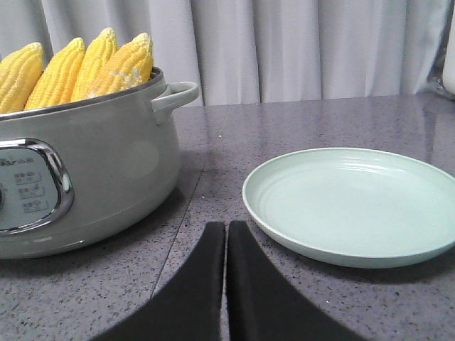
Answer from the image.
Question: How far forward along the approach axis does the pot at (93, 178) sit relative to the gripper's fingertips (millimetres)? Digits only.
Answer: 157

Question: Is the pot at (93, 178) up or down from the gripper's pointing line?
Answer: down

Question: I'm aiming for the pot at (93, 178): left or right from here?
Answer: left

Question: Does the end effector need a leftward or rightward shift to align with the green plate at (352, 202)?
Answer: right

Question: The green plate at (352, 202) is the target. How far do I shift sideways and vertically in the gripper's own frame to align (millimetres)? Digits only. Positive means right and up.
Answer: (124, -93)

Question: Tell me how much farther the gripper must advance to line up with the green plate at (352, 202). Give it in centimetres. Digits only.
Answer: 20.5

